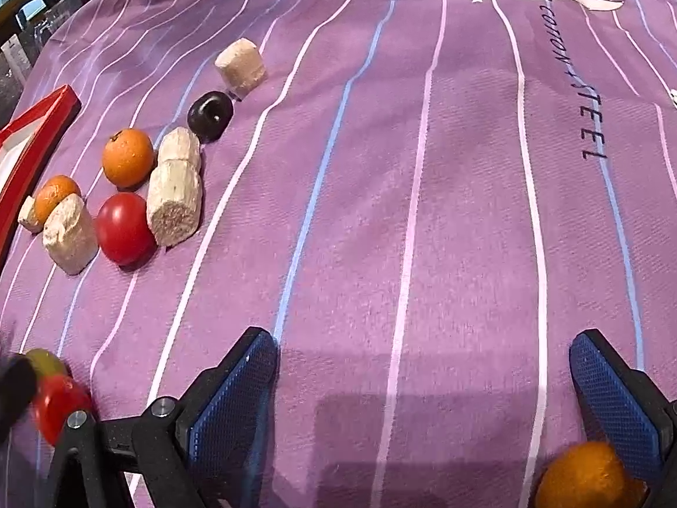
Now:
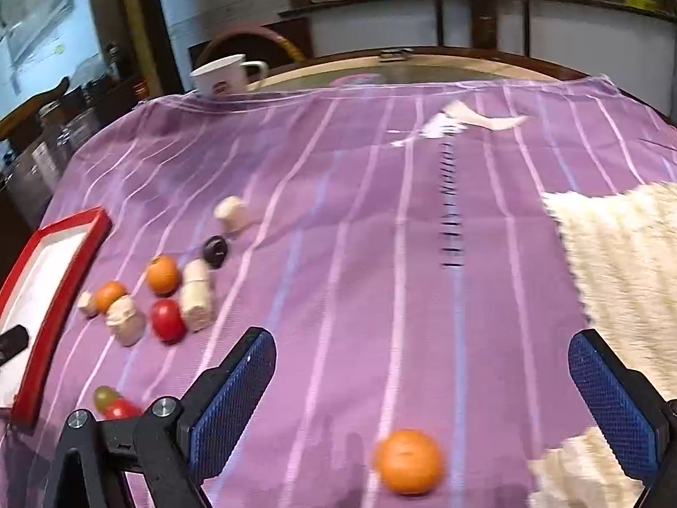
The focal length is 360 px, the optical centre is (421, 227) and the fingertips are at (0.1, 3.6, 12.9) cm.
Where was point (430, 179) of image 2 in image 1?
[538, 39]
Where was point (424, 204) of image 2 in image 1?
[540, 66]
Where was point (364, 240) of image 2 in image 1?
[464, 99]
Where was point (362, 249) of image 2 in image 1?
[464, 112]
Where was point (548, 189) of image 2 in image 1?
[673, 87]
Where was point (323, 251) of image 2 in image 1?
[390, 113]
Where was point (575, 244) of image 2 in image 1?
out of view
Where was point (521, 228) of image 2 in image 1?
[667, 124]
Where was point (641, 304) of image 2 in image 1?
out of view
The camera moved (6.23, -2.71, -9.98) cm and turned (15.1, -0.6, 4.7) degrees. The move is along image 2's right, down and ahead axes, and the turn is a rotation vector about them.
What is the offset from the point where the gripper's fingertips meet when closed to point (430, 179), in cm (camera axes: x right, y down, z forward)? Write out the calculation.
In image 1: (538, 39)
Lens distortion: too large to triangulate
Estimated depth ≈ 32.8 cm
Right of the camera = (x − centre x) × depth / focal length = (430 − 421) × 32.8 / 360 = 0.8 cm
Down from the camera = (y − centre y) × depth / focal length = (179 − 227) × 32.8 / 360 = -4.4 cm
From the fingertips = (right, down, depth) − fingertips = (0.8, -4.4, 32.8) − (0.1, 3.6, 12.9) = (0.7, -8.0, 19.9) cm
Is that point where the fingertips would close? no
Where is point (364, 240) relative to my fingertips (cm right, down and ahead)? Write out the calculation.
In image 1: (464, 99)
Lens distortion: small
With the camera's turn undone = (464, 99) rotated by (-15.1, 0.6, -4.7) degrees = (459, 196)
Disparity in x = 459 − 364 = 95 px
Pixels from centre = 459 − 421 = 38 px
Depth = (focal length × move right − pixels from centre × move ahead) / disparity = (360 × 6.23 − 38 × (-9.98)) / 95 = (2242.8 − (-379.24)) / 95 = 2622.04 / 95 = 27.6 cm
Right of the camera = (x − centre x) × depth / focal length = (364 − 421) × 27.6 / 360 = -4.4 cm
Down from the camera = (y − centre y) × depth / focal length = (240 − 227) × 27.6 / 360 = 1.0 cm
From the fingertips = (right, down, depth) − fingertips = (-4.4, 1.0, 27.6) − (0.1, 3.6, 12.9) = (-4.5, -2.6, 14.7) cm
Is that point where the fingertips would close? no
